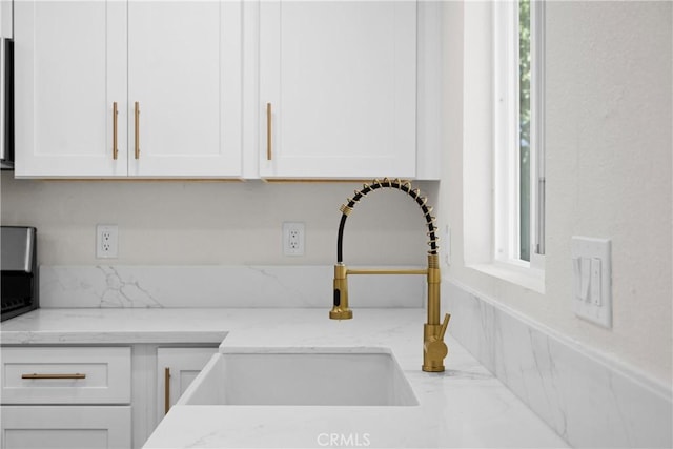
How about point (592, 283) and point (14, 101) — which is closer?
point (592, 283)

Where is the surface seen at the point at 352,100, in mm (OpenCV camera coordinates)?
(53, -406, 2062)

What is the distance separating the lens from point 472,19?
1756 millimetres

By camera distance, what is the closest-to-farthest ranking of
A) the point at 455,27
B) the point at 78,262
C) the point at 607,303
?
the point at 607,303, the point at 455,27, the point at 78,262

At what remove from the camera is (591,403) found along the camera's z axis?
0.87 meters

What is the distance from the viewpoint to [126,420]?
1.84m

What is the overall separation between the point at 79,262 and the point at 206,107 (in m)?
0.81

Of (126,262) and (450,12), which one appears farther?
(126,262)

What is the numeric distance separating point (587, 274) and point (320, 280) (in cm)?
151

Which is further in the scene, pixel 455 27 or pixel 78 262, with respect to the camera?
pixel 78 262

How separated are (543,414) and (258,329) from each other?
40.6 inches

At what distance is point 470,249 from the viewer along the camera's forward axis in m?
1.75

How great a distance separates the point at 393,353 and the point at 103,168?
1.13 m

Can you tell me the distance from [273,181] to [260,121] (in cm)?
23

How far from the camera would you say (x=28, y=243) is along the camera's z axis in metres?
2.19

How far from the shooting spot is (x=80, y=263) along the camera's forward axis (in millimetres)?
2359

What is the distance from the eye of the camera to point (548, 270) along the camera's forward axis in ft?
3.53

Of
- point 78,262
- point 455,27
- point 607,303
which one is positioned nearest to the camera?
point 607,303

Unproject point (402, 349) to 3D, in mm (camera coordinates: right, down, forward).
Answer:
(170, 323, 1629)

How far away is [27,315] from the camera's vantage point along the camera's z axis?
2139 millimetres

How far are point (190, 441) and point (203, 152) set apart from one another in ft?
4.05

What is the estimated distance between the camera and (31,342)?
5.97 feet

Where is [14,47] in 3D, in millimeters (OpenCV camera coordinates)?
(-1052, -577, 2059)
